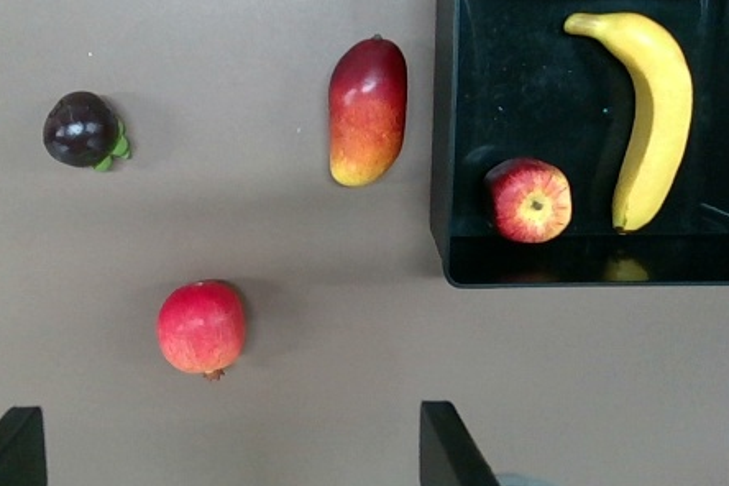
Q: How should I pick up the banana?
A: Grip it gently around the middle, across its width, so it doesn't bruise or slip.
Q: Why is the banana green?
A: The banana isn't green; it's yellow.
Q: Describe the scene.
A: A dark tray on a grey-brown surface holds a banana and a red and yellow apple. Outside it lie a red and orange mango, a reddish-pink pomegranate and a dark purple round fruit with green leaves at its top. Dark gripper fingers show at the bottom edge.
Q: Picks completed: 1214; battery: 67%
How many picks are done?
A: 1214 picks
Q: How far are the fingers' ends from the box at 449,122 (inches)?
A: 13.4
